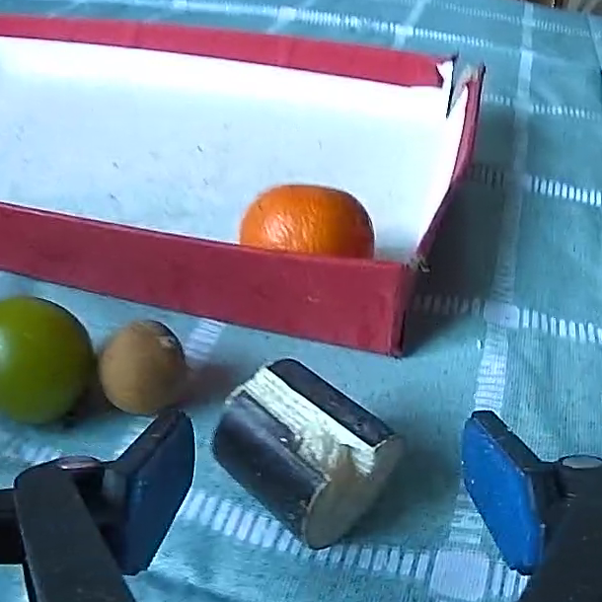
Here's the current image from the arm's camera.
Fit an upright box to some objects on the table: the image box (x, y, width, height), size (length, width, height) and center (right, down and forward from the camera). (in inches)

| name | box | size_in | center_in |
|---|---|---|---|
| black and white cylinder | [213, 359, 190, 190] | [1.4, 1.0, 1.3] | [0.0, 1.6, 6.7] |
| brown longan fruit | [98, 320, 90, 95] | [0.9, 0.7, 0.9] | [-1.7, 0.8, 7.9] |

